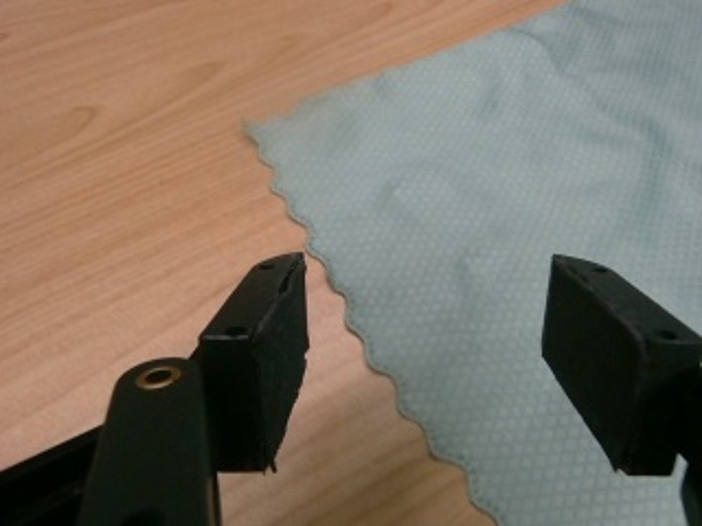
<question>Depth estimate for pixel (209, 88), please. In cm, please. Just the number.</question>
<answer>19.0</answer>
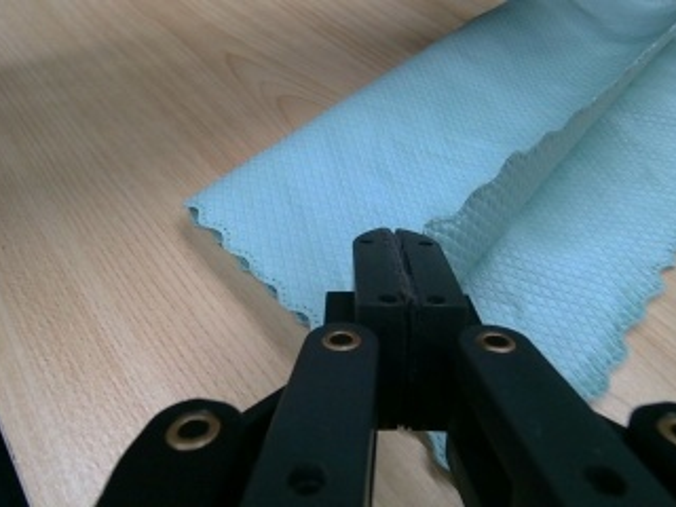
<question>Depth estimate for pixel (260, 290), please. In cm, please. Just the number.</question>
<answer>14.1</answer>
